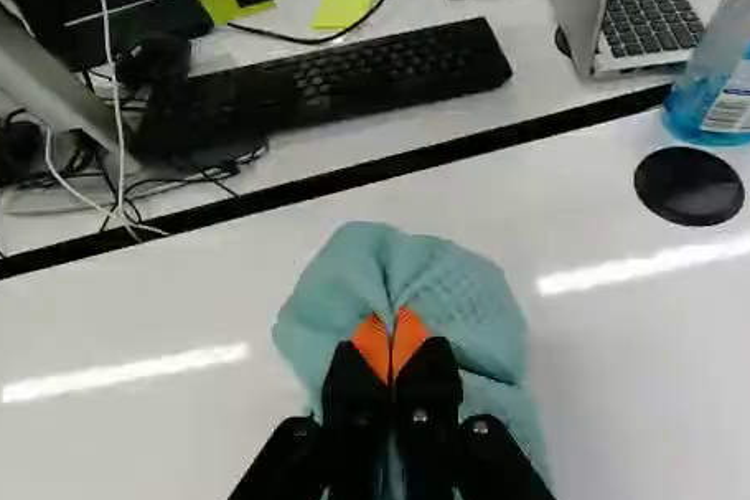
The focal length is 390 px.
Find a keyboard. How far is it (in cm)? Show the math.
Position in the image: (213, 111)
Edges: (134, 136), (497, 43)
Size in pixels = sqrt((497 - 134)^2 + (136 - 43)^2) = 375 px
Actual size: about 43.7 cm
Depth = focal length * actual size / size in pixels = 390 * 43.7 / 375 = 45.4 cm
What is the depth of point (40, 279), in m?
0.442
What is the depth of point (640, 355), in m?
0.307
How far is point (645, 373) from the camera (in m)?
0.301
